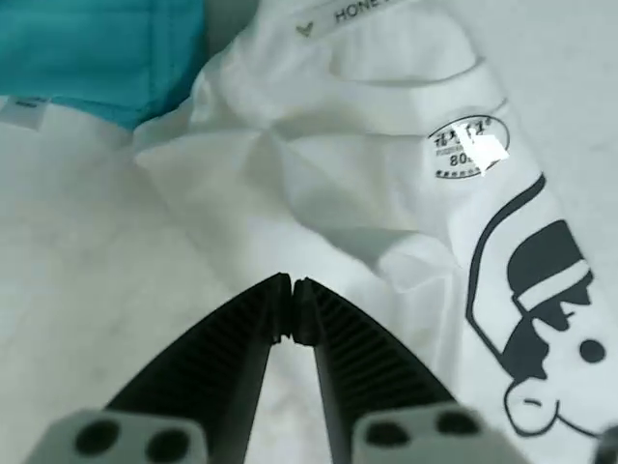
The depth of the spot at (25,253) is 0.164 m.
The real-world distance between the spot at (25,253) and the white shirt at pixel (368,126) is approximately 0.138 m.
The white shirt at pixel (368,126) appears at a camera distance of 0.165 m.
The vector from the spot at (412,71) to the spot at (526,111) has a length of 0.052 m.
